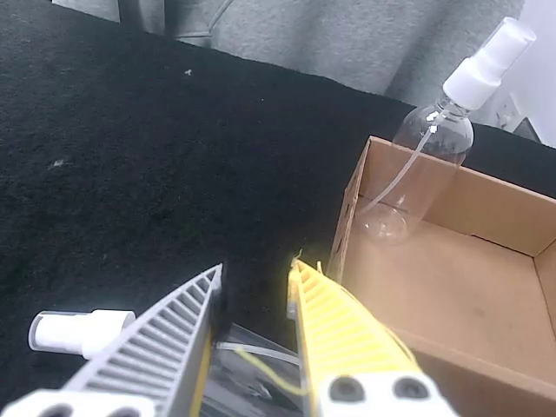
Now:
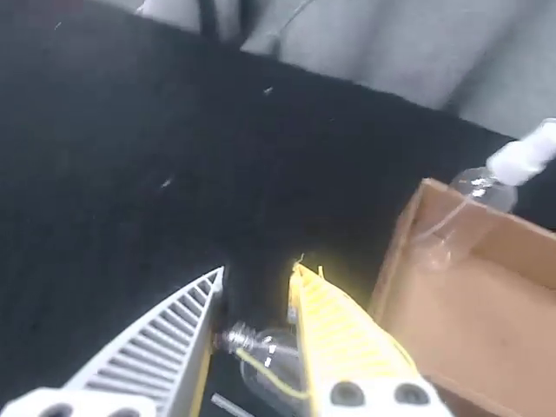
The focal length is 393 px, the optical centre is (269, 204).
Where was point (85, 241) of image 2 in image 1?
out of view
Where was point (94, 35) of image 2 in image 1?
out of view
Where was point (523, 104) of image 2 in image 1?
hidden
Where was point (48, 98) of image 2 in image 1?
out of view
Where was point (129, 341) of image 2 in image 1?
on the gripper
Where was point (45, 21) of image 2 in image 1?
out of view
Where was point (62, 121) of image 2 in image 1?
out of view
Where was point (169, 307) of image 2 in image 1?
on the gripper
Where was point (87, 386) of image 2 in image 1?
on the gripper
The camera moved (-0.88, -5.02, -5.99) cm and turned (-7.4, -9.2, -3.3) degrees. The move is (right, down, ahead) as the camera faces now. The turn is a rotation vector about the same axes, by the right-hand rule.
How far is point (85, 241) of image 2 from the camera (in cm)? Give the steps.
Match in image 1: out of view, so can't triangulate
Depth ≈ 31.9 cm
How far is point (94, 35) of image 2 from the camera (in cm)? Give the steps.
Match in image 1: out of view, so can't triangulate
Depth ≈ 47.8 cm
